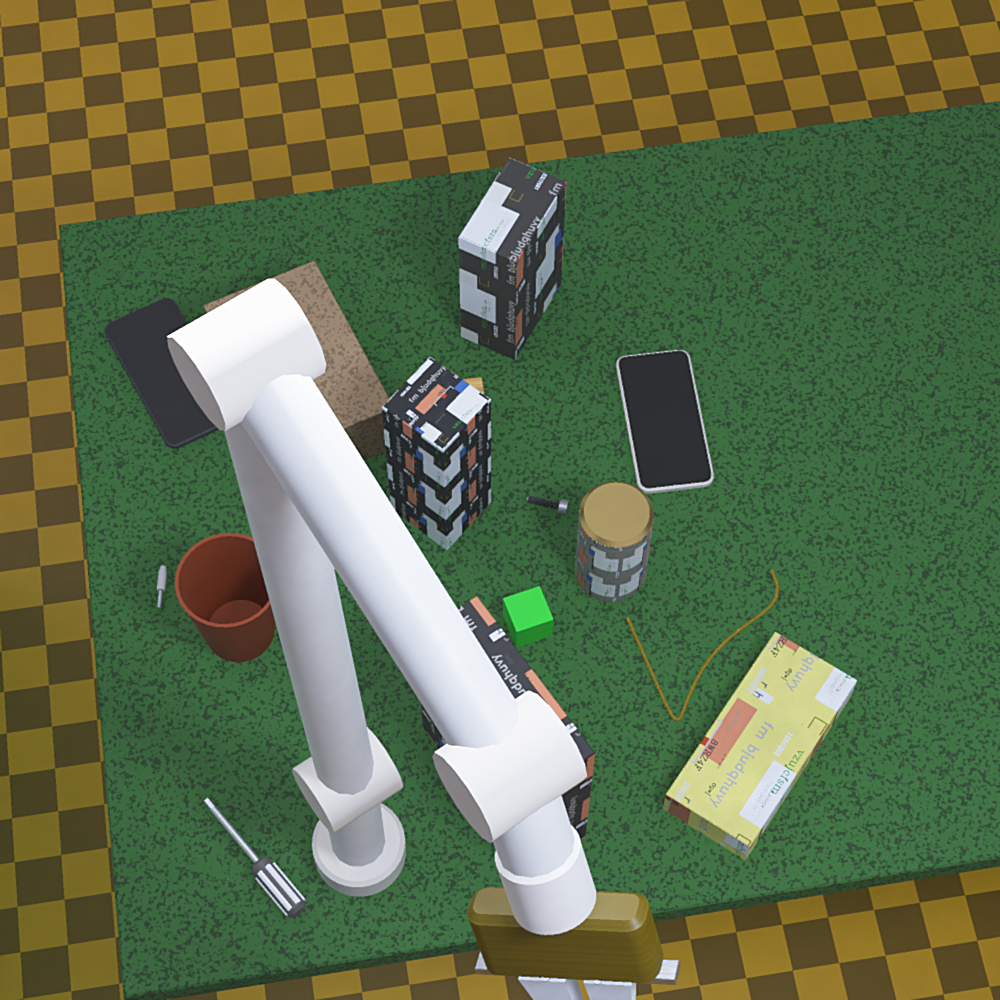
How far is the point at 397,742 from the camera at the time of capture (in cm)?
193.3

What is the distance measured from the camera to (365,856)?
1824 millimetres

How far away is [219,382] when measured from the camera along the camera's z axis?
1171mm

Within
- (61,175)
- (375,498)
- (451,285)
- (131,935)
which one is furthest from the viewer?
(61,175)

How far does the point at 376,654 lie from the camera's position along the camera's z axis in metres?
1.973

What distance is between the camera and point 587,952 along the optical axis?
131.5cm

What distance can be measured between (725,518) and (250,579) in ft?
1.471

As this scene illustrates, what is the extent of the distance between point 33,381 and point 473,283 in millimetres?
1084

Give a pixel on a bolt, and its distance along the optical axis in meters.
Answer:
(551, 504), 2.032 meters

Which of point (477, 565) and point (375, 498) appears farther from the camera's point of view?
point (477, 565)

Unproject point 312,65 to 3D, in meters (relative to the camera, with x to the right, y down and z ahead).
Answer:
(-0.276, -0.638, 3.180)

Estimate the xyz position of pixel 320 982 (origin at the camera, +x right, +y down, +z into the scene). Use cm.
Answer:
(-21.2, 56.9, 255.1)

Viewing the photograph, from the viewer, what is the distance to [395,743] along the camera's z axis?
193.3 cm

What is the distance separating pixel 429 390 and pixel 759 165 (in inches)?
21.29

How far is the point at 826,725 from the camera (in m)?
1.900

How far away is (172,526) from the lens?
2.032 m

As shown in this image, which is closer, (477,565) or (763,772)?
(763,772)

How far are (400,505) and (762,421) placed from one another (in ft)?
1.188
